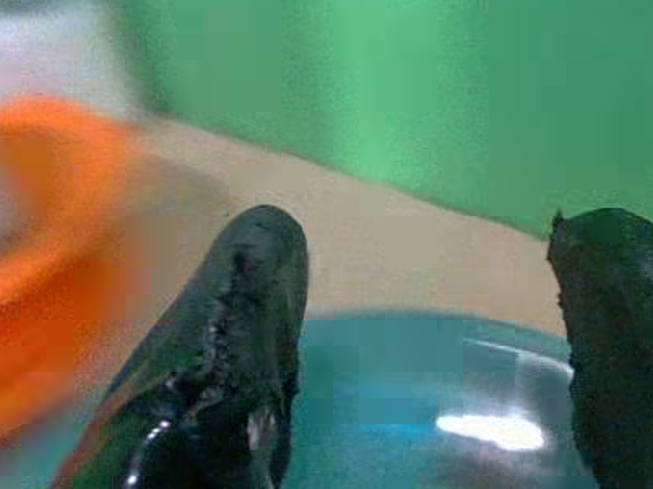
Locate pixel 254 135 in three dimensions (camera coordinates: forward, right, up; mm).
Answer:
(368, -40, 61)

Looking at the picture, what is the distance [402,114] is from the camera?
0.28 meters

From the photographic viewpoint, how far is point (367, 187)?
31.9 cm

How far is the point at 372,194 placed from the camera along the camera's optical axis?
318 mm

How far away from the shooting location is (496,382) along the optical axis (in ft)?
0.59

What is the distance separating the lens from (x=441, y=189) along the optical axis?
0.932ft

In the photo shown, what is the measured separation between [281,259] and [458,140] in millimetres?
194

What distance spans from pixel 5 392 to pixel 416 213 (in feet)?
0.58

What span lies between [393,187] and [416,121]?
0.04m

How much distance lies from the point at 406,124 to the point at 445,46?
0.04 meters

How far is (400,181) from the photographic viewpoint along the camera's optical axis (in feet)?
0.99

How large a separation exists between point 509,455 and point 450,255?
0.398 feet

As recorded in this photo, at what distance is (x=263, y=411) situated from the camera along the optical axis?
0.07 metres

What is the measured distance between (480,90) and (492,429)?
0.423 feet

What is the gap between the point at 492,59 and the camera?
9.14 inches

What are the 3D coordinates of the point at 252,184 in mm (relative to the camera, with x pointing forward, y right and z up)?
(349, -38, 32)

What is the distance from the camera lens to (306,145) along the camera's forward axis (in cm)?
34.0

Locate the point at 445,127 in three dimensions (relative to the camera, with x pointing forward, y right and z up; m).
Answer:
(0.265, 0.049, 0.048)
